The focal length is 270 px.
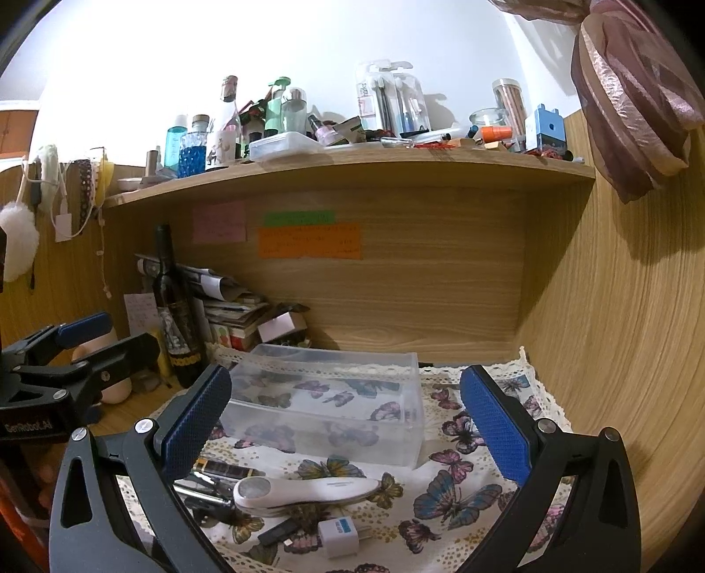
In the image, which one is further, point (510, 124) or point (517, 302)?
point (517, 302)

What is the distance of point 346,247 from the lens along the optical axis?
1.626ft

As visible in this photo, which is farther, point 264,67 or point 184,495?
point 264,67

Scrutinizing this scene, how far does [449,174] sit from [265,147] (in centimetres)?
22.5

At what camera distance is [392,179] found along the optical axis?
1.209ft

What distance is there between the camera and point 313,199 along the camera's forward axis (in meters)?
0.483

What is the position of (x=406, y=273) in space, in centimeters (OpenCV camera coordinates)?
(11.1, -3.4, 48.7)

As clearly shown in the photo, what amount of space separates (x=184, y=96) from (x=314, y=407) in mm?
795

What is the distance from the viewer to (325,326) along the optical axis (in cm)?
54.3

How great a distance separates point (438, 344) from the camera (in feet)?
1.668

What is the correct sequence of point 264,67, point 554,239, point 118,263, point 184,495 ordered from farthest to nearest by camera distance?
point 264,67
point 118,263
point 554,239
point 184,495

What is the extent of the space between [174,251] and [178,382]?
32.0 centimetres

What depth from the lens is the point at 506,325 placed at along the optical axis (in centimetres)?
47.0

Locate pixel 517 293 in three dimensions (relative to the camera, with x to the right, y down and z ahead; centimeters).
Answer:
(33.0, 0.1, 45.0)

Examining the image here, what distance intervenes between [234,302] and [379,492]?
393 millimetres

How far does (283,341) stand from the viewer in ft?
1.614

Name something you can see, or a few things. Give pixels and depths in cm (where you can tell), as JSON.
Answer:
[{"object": "wooden side wall", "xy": [617, 331]}, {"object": "black-and-gold lighter", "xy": [224, 469], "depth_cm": 24.2}, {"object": "white plug adapter", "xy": [336, 535]}, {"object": "small black stick", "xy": [275, 535]}]

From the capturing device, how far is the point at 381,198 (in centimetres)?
45.9
